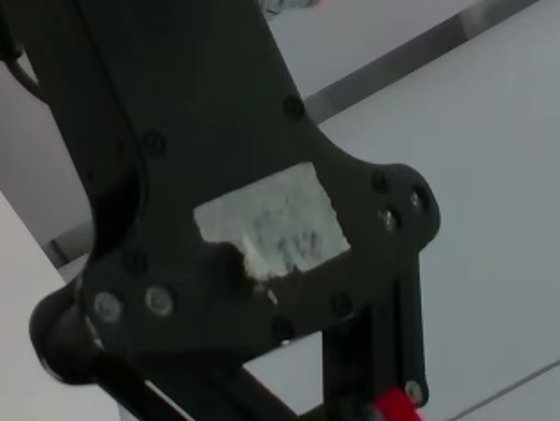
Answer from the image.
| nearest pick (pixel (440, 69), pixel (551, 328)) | Pixel (551, 328) |
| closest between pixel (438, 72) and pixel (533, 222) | Pixel (533, 222) |
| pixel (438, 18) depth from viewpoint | 816 mm |
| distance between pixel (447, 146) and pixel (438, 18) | 127 mm |
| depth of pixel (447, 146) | 736 mm |
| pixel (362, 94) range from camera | 823 mm |
